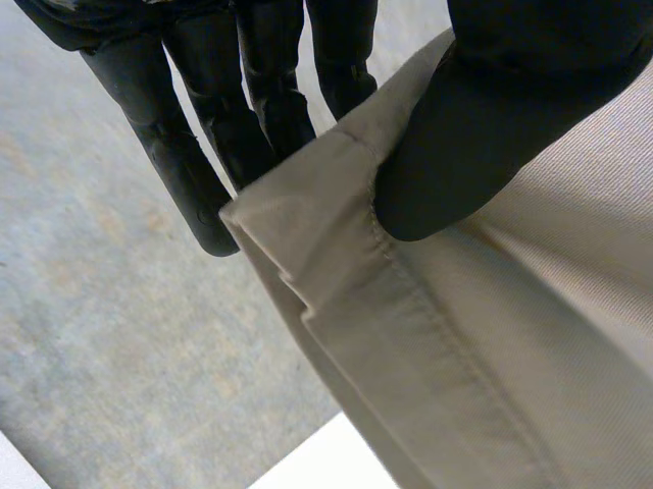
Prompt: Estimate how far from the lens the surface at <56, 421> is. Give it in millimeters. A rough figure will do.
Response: 551 mm

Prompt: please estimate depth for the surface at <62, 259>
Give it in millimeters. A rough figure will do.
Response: 552 mm

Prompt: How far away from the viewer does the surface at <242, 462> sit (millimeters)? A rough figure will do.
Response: 607 mm

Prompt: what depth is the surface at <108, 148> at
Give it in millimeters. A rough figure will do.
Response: 565 mm

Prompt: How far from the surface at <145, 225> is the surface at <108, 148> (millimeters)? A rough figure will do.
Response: 120 mm

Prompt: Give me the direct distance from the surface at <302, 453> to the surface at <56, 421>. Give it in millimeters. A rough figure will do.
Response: 348 mm

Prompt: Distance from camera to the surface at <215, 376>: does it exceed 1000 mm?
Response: nope

